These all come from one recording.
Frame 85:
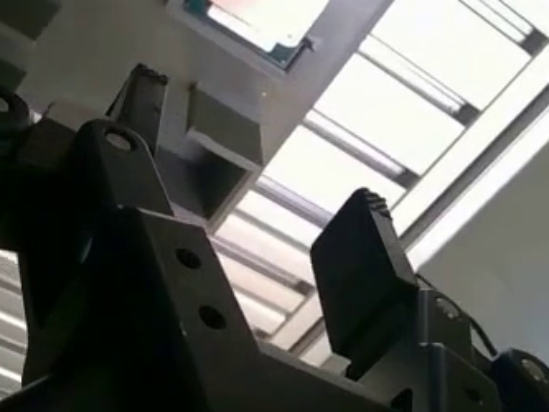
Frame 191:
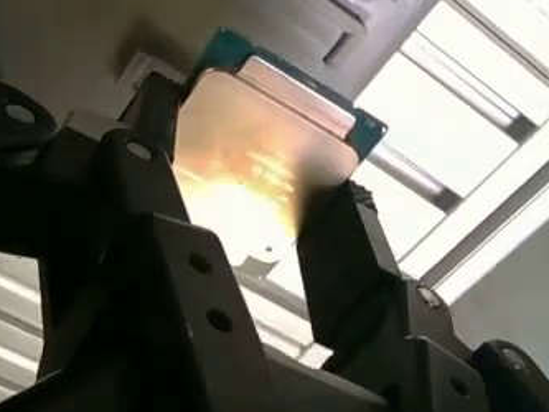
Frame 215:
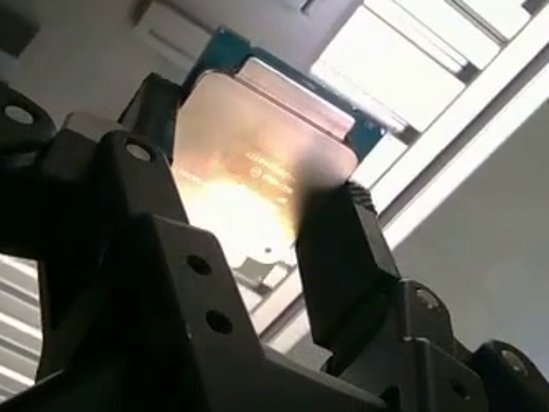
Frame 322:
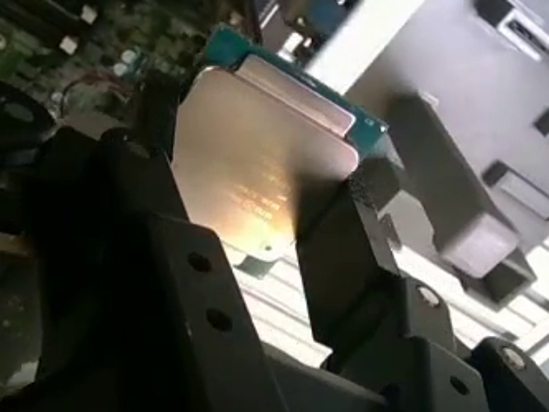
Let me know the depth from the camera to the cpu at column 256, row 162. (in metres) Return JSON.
{"value_m": 0.144}
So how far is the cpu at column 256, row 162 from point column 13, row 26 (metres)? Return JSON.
{"value_m": 0.262}
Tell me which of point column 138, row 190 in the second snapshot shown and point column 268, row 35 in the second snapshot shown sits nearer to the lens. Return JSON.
{"value": "point column 138, row 190 in the second snapshot shown"}
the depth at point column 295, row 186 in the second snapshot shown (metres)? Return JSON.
{"value_m": 0.149}
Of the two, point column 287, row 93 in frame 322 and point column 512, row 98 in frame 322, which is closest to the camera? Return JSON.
{"value": "point column 287, row 93 in frame 322"}
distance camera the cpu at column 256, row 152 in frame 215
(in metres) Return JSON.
{"value_m": 0.140}
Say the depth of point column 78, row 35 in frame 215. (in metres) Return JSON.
{"value_m": 0.275}
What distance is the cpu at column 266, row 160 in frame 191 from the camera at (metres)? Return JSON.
{"value_m": 0.144}
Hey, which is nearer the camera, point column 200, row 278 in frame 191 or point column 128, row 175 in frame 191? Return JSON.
{"value": "point column 200, row 278 in frame 191"}
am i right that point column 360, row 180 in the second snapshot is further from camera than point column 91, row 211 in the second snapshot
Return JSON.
{"value": true}
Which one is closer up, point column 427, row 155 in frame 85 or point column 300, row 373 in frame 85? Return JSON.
{"value": "point column 300, row 373 in frame 85"}
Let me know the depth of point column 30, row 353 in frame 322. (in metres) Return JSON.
{"value_m": 0.324}
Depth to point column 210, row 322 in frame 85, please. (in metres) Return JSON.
{"value_m": 0.081}
